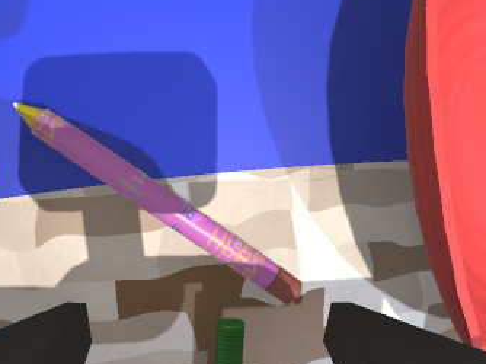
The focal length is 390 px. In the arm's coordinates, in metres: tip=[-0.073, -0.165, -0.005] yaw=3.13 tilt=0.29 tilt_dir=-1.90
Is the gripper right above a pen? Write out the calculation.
Pen: pixel (160, 202)
Spot straight below the gripper: (203, 311)
Error right in the image ≈ -0.013 m
Error up in the image ≈ 0.032 m
Image right, in the arm's axes = (cos(yaw), sin(yaw)) = (cos(3.13), sin(3.13)) = (-1.000, 0.012)
Image up, in the arm's axes = (-sin(yaw), cos(yaw)) = (-0.012, -1.000)
Move = error right × image right + error up × image up = -0.013 × (-1.000, 0.012) + 0.032 × (-0.012, -1.000) = (0.013, -0.032) m
Goal = tip + move = (-0.073, -0.165) + (0.013, -0.032) = (-0.060, -0.197) m
Distance to move = √(0.013² + (-0.032)²) = 0.035 m
Lined up (within 0.02 m)? 0.035 ≥ 0.02, so no
